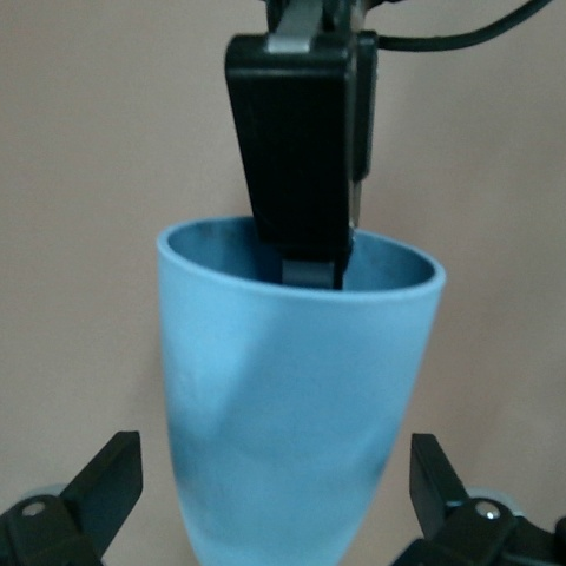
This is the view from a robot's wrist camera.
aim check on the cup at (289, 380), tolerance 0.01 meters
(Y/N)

N

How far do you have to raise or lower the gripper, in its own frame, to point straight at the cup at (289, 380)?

0.025 meters up

